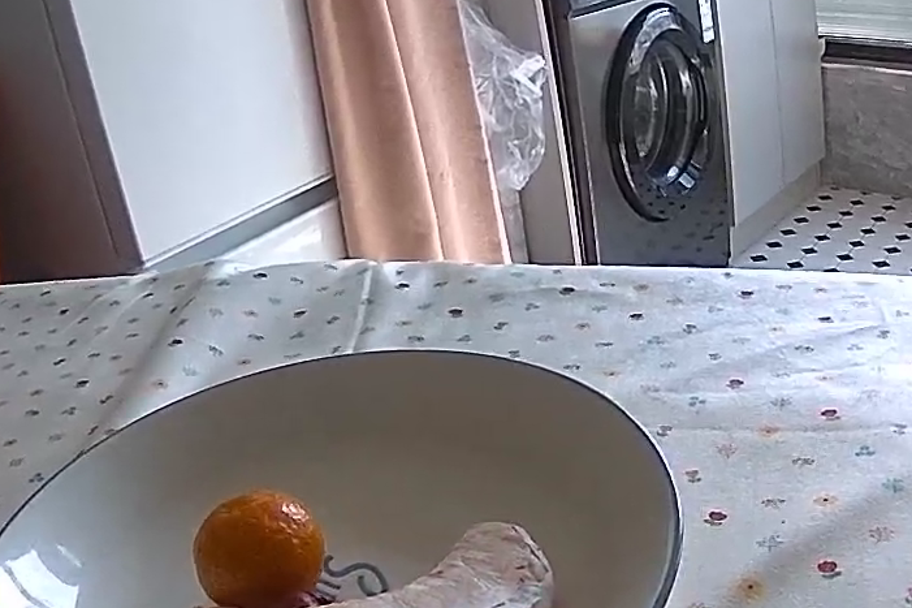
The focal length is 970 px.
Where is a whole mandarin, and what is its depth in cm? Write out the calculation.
Location: (260, 556)
Opposite edges: (202, 587), (319, 525)
Size in the image = sqrt((319 - 202)^2 + (587 - 525)^2) = 132 px
Actual size ≈ 3.8 cm
Distance from the camera = focal length * actual size / size in the image = 970 * 3.8 / 132 = 27.9 cm
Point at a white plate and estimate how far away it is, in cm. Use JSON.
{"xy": [567, 440], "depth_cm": 29.5}
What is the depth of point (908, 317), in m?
0.372
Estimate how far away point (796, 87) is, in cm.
222.7
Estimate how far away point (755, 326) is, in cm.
39.5
